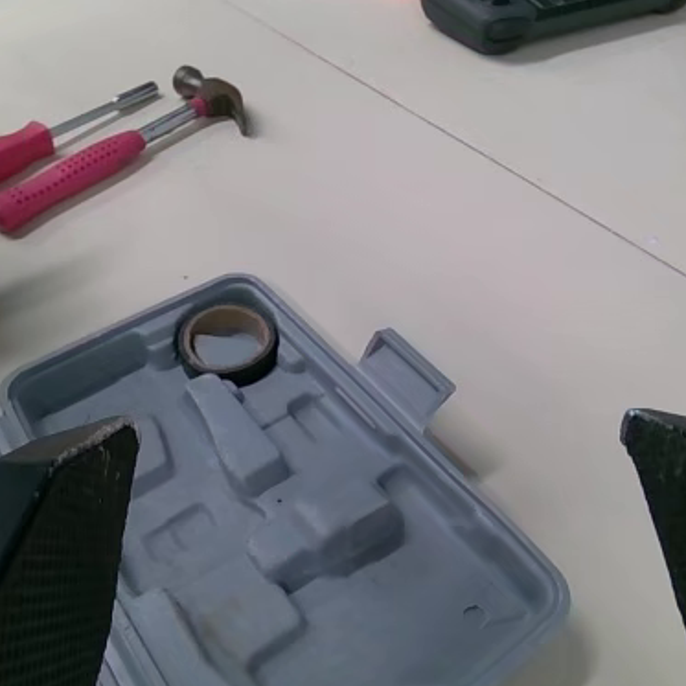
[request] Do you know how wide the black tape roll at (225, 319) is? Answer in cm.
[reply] 4.1 cm.
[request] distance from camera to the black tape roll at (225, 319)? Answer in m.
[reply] 0.312 m.
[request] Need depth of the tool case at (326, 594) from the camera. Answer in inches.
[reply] 9.0 in.
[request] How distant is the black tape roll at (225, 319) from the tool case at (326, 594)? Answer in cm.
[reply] 13.3 cm.
